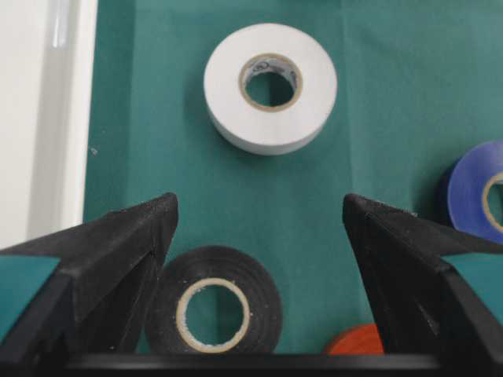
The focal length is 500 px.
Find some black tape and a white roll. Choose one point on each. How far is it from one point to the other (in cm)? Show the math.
Black tape: at (222, 262), depth ~ 25.9 cm
White roll: at (259, 129), depth ~ 27.7 cm
Difference across the image ~ 7.4 cm
Depth difference = 27.7 - 25.9 = 1.8 cm
Total distance = sqrt(difference across the image**2 + depth difference**2) = sqrt(7.4**2 + 1.8**2) = 7.6 cm
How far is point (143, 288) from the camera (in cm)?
13.7
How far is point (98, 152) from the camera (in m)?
0.289
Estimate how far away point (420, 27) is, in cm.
31.7
